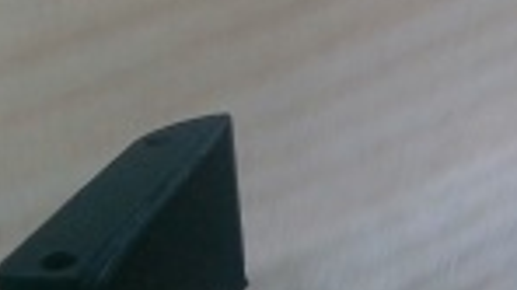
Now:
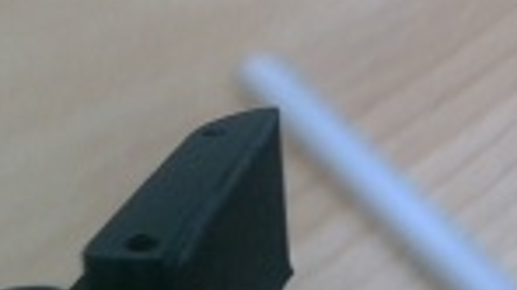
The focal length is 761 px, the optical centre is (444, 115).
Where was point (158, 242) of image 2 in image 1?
on the gripper
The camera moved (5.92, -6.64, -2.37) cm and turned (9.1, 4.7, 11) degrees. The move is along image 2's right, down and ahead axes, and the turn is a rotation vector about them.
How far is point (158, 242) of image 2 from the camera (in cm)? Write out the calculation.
Same point in image 1: it moves with the camera, so can't triangulate
Estimated depth ~ 7.0 cm
